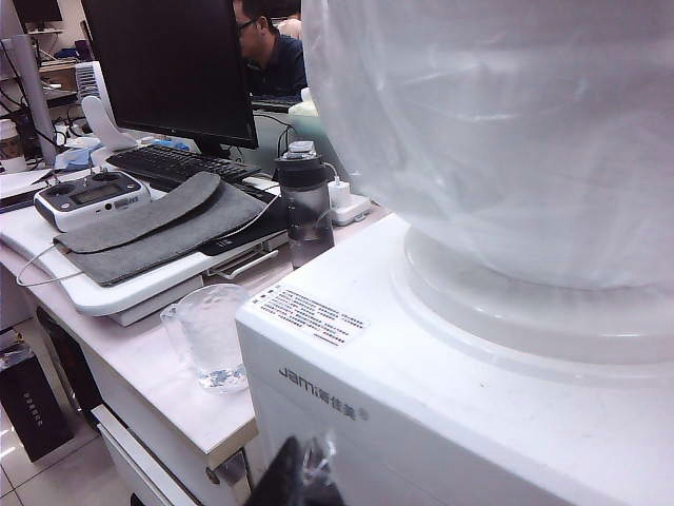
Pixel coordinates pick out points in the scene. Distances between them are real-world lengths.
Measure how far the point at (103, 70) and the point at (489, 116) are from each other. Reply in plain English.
124.3 cm

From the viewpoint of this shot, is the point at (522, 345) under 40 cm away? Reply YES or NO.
YES.

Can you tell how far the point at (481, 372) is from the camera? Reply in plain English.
The depth is 23.1 cm.

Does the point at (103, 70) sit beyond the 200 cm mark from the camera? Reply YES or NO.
NO.

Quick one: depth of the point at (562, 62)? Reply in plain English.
14.9 cm, roughly.

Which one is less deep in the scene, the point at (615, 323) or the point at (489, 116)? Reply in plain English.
The point at (489, 116), by the look of it.

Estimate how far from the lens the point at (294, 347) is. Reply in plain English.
It's 27.0 cm away.

